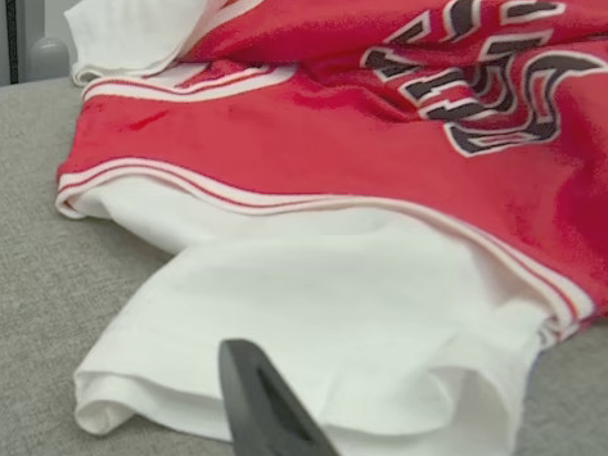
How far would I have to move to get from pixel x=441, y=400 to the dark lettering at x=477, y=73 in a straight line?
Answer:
15.7 centimeters
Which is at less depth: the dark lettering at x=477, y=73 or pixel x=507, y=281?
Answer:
pixel x=507, y=281
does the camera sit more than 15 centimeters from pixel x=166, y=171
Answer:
yes
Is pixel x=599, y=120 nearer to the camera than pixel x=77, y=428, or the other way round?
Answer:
pixel x=77, y=428
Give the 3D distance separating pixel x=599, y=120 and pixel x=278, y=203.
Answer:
10.0 centimeters
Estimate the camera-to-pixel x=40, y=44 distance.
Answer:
56.4 centimeters
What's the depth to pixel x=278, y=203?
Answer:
19.7 centimeters
